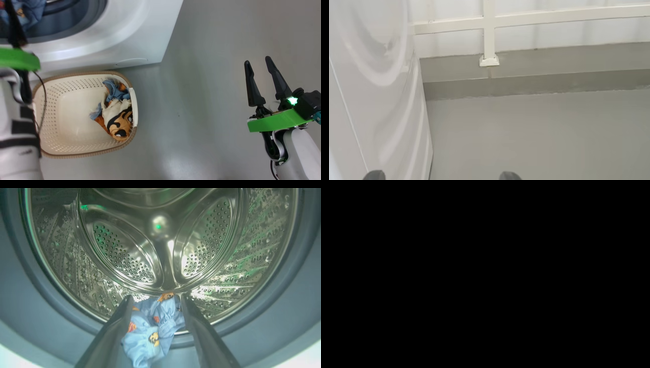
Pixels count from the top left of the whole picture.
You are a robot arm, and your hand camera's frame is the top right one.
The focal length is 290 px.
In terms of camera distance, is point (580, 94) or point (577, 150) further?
point (580, 94)

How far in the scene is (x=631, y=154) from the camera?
2.583 feet

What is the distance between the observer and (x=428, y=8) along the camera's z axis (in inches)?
45.57

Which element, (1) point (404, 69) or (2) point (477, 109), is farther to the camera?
(2) point (477, 109)

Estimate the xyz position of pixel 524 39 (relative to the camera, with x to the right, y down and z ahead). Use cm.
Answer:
(13.4, -20.1, 132.3)

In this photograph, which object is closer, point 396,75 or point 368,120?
point 368,120

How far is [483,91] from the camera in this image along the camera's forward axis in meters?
1.098

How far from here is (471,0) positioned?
1.155 metres

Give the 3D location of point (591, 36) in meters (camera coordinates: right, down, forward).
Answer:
(0.401, -0.206, 1.333)

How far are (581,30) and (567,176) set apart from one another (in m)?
0.767

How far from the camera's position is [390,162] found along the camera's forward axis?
38.8 centimetres

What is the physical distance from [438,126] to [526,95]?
13.87 inches

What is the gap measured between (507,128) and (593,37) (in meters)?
0.637

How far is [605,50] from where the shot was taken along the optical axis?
1268 millimetres

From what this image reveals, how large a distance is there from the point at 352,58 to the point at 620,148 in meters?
0.734

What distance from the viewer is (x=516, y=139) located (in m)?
0.856

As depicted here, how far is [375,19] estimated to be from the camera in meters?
0.383
